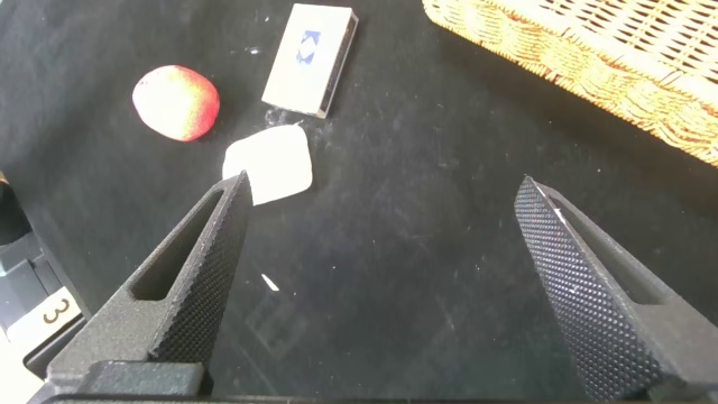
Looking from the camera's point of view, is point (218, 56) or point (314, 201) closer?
point (314, 201)

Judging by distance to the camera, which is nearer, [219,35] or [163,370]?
[163,370]

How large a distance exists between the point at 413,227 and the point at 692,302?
17.6 centimetres

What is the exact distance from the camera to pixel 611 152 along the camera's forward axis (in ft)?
0.793

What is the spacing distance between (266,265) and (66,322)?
13.02 inches

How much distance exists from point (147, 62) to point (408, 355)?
1.447 ft

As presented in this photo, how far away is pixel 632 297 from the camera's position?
0.078 m

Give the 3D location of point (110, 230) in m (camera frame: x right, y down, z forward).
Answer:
(-0.287, 0.030, 0.422)

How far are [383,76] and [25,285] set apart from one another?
1.845 feet

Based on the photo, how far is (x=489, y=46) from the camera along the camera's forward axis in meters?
0.280

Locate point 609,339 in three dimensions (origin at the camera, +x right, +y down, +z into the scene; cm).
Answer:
(5.2, 2.7, 7.4)

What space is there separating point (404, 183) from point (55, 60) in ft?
1.812

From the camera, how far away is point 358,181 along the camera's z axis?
1.021 feet

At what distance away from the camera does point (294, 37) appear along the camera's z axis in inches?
13.23

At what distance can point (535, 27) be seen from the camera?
8.54 inches

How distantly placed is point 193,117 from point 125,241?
0.175 meters

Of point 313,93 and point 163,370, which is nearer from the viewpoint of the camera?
point 163,370

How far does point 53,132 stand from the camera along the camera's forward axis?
0.493 metres

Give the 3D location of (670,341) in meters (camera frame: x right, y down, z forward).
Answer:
(0.056, 0.024, 0.064)

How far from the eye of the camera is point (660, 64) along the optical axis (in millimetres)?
181

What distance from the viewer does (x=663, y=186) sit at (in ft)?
0.749

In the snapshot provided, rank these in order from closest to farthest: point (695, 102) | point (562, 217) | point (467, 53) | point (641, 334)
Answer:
point (641, 334), point (562, 217), point (695, 102), point (467, 53)

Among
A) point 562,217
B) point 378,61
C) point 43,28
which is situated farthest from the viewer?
point 43,28
